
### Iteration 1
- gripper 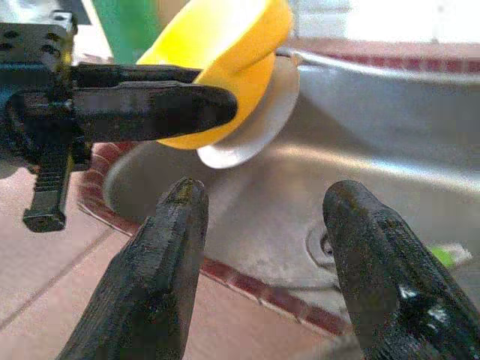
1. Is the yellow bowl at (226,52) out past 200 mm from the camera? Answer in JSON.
{"result": false}
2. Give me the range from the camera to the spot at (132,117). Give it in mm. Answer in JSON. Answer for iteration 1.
{"result_mm": 128}

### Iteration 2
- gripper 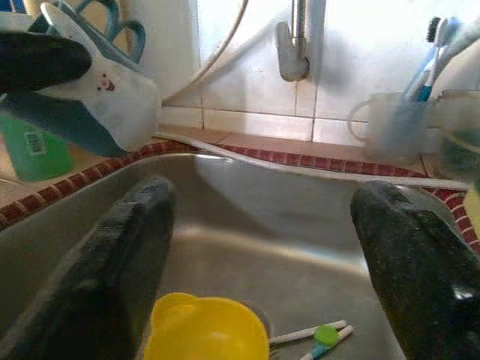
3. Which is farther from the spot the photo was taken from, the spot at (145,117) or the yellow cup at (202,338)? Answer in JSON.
{"result": "yellow cup at (202,338)"}
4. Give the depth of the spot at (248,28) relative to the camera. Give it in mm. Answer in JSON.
{"result_mm": 438}
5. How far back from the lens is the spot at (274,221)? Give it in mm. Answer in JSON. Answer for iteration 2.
{"result_mm": 440}
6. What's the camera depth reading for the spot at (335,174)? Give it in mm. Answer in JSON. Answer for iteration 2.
{"result_mm": 369}

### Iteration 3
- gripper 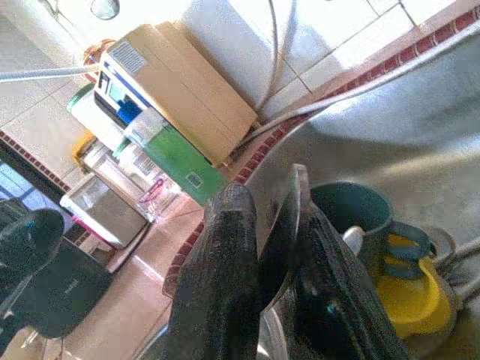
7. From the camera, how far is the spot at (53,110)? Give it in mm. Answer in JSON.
{"result_mm": 988}
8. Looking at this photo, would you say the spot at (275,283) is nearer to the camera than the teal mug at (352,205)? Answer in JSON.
{"result": true}
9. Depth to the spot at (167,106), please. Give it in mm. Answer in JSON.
{"result_mm": 508}

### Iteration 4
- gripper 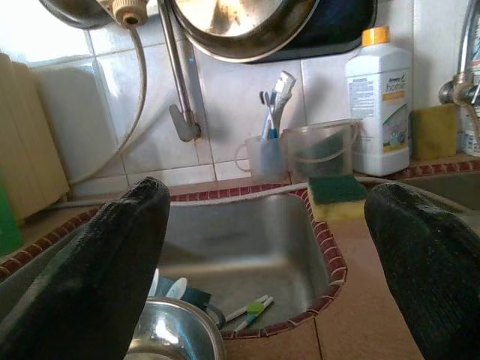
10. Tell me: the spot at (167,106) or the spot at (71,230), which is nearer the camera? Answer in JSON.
{"result": "spot at (71,230)"}
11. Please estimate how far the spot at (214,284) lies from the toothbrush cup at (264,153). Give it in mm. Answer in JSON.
{"result_mm": 245}
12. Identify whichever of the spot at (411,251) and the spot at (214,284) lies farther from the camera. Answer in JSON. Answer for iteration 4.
{"result": "spot at (214,284)"}

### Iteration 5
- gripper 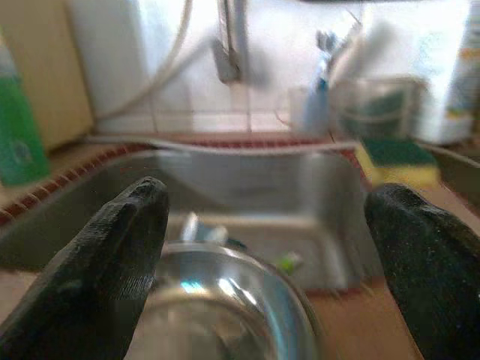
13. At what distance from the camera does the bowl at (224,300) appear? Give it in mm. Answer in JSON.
{"result_mm": 190}
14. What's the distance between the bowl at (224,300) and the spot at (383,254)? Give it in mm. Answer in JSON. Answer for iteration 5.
{"result_mm": 126}

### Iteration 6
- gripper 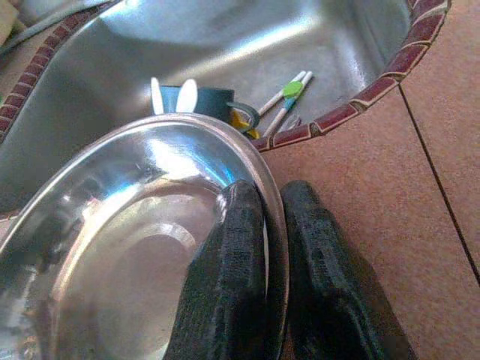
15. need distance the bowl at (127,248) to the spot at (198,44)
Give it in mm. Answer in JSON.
{"result_mm": 364}
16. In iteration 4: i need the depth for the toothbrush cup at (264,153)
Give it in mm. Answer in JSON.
{"result_mm": 530}
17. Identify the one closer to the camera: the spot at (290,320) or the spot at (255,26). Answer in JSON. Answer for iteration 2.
{"result": "spot at (290,320)"}
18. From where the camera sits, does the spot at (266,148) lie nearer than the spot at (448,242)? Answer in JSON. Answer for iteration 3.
{"result": false}
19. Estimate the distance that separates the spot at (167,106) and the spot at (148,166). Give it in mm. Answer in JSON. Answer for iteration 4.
{"result_mm": 132}
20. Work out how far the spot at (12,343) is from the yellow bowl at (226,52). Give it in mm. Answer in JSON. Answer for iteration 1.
{"result_mm": 174}
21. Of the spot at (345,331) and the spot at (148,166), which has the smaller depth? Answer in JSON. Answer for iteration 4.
{"result": "spot at (345,331)"}
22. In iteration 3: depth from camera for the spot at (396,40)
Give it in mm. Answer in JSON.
{"result_mm": 394}
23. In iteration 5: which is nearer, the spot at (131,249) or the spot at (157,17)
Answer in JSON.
{"result": "spot at (131,249)"}
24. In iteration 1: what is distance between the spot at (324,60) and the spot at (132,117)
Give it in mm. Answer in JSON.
{"result_mm": 322}
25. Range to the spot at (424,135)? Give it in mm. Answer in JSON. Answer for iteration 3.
{"result_mm": 373}
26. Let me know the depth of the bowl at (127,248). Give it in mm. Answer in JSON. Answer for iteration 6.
{"result_mm": 165}
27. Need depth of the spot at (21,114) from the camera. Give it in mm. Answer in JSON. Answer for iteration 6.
{"result_mm": 354}
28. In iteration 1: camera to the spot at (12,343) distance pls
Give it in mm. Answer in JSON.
{"result_mm": 149}
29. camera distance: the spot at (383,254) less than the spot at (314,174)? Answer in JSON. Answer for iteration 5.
{"result": true}
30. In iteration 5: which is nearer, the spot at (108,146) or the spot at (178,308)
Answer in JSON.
{"result": "spot at (178,308)"}
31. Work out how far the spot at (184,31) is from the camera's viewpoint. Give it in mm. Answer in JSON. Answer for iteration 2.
{"result_mm": 478}
